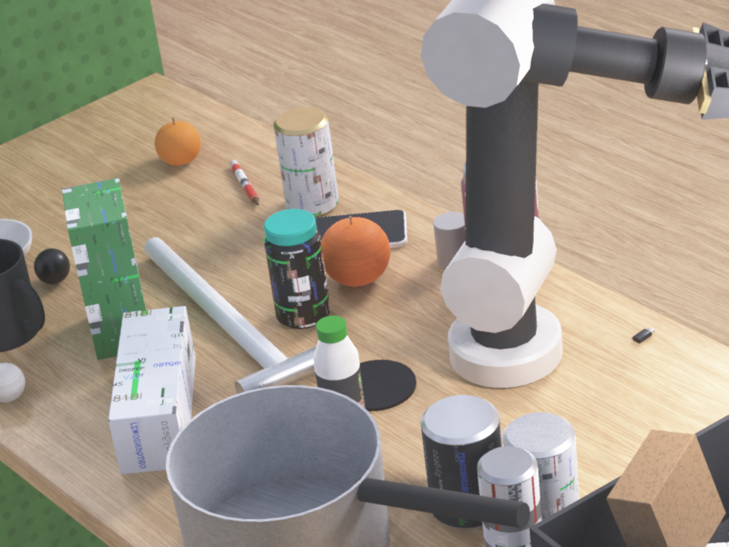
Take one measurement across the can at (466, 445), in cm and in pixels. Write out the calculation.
True span: about 7.3 cm
Edges: (423, 449), (501, 442)
Span in pixels = sqrt((501 - 423)^2 + (449 - 442)^2) = 78 px
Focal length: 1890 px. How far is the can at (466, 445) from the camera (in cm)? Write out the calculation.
Depth = focal length * true span / span in pixels = 1890 * 7.3 / 78 = 176.9 cm
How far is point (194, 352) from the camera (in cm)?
208.2
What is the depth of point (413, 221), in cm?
227.8
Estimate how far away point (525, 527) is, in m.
1.67
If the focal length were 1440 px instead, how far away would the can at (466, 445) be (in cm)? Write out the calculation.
Depth = focal length * true span / span in pixels = 1440 * 7.3 / 78 = 134.8 cm
